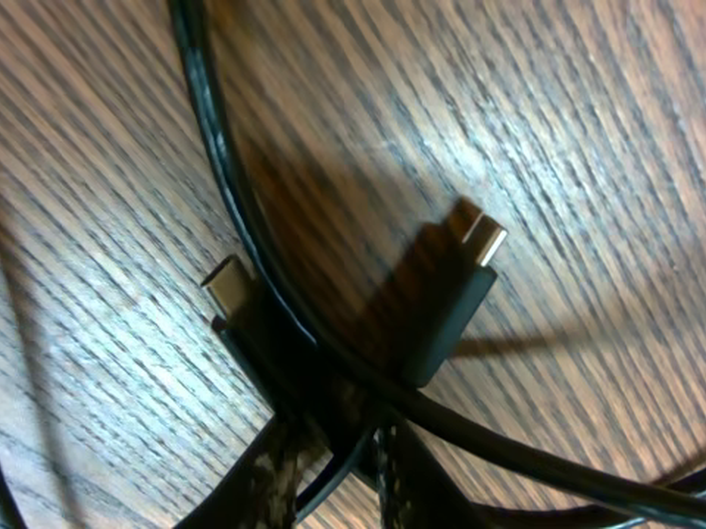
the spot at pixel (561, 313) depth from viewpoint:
9.0cm.
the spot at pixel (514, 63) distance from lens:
7.3cm.
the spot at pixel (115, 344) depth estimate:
8.7cm.
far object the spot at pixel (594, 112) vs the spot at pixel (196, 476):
The spot at pixel (196, 476).
